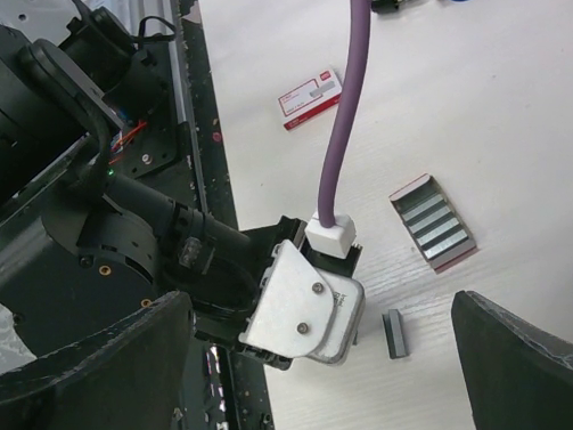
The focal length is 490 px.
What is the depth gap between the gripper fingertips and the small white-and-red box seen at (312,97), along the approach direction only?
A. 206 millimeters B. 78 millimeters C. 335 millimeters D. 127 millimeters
C. 335 millimeters
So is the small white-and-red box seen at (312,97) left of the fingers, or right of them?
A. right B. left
B. left
